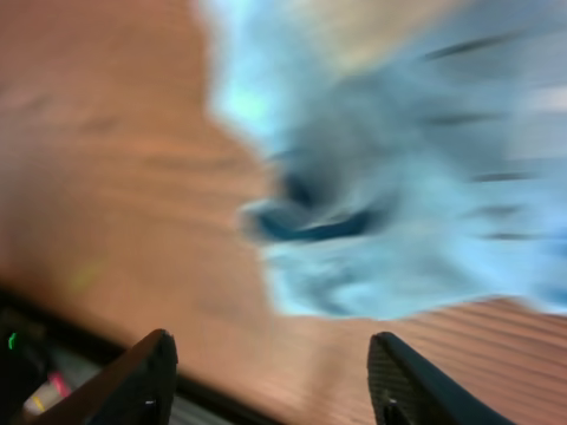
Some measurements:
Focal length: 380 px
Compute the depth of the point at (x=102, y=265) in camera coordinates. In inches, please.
10.7 in.

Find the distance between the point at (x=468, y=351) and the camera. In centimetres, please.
20.0 cm.

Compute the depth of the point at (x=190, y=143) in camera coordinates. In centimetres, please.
19.4 cm.

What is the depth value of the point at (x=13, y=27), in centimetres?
19.4 cm.

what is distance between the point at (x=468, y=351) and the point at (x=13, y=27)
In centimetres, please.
29.1 cm.

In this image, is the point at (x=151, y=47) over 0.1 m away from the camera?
Yes.

